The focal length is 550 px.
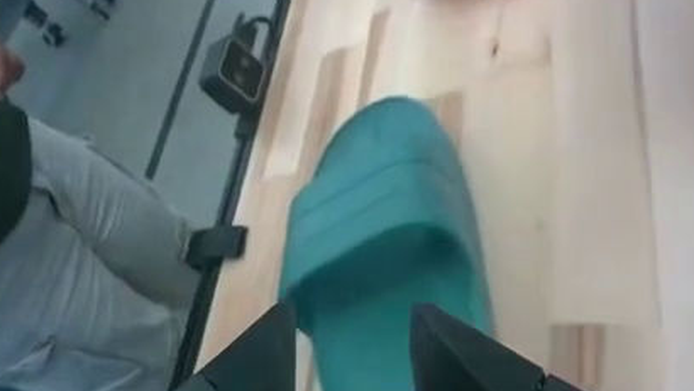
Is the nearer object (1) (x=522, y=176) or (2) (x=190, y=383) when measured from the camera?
(2) (x=190, y=383)

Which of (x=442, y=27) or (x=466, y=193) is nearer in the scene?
(x=466, y=193)

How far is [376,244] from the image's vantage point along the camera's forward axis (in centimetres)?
26.0

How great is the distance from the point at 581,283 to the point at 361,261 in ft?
0.332

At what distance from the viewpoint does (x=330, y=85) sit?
16.91 inches

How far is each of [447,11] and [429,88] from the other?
66mm

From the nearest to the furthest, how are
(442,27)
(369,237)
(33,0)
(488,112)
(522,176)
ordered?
(369,237)
(522,176)
(488,112)
(442,27)
(33,0)

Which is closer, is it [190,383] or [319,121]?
[190,383]

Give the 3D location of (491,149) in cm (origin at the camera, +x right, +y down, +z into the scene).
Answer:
(8.1, -2.5, 32.2)

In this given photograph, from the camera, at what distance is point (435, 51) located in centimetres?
38.5

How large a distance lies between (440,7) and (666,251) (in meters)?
0.232

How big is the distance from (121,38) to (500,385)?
3.150 meters

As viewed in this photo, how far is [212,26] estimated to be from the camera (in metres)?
2.340

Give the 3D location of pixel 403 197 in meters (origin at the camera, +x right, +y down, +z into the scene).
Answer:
(0.026, 0.001, 0.265)

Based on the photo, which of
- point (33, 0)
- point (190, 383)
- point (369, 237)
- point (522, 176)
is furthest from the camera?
point (33, 0)

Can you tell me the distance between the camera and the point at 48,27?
10.454 feet

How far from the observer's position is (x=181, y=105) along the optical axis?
217.3cm

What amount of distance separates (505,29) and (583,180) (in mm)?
124

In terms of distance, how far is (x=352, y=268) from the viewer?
0.882 feet

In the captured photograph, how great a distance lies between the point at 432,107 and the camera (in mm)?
362

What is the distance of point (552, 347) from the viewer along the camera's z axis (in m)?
0.252

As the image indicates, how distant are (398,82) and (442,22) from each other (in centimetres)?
5.1

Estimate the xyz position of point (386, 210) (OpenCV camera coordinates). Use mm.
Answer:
(18, 7, 263)
